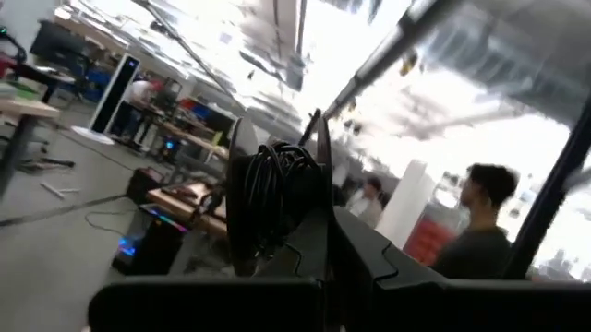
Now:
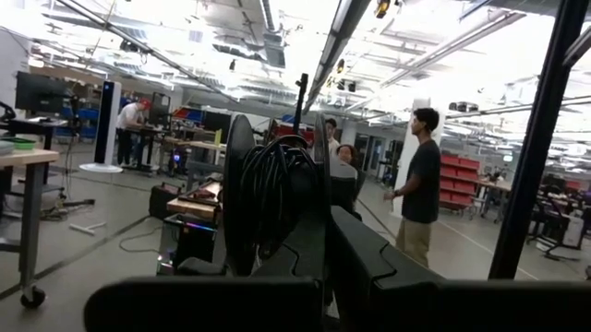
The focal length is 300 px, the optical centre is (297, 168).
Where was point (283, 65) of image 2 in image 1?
[298, 89]
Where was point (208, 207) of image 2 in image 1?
[188, 206]
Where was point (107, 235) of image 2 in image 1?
[76, 203]
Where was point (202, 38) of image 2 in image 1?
[231, 41]
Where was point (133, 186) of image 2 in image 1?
[118, 161]
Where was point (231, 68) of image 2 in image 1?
[249, 77]
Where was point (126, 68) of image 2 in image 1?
[148, 46]
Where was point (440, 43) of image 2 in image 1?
[448, 115]
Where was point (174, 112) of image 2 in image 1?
[182, 101]
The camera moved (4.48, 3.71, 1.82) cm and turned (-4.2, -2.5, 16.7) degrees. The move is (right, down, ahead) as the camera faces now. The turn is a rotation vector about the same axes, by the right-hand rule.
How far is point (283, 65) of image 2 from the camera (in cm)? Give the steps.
Match in image 1: (298, 89)
Lens distortion: small
Corrected for the turn = (298, 89) rotated by (4.2, 2.5, -16.7) degrees = (285, 67)
Parallax in x = 285 - 283 = 2 px, too small to triangulate
Estimated depth: about 547.7 cm
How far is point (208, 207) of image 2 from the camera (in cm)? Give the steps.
Match in image 1: (188, 206)
Lens distortion: small
Corrected for the turn = (188, 206) rotated by (4.2, 2.5, -16.7) degrees = (215, 211)
Parallax in x = 215 - 208 = 7 px, too small to triangulate
Estimated depth: about 213.0 cm
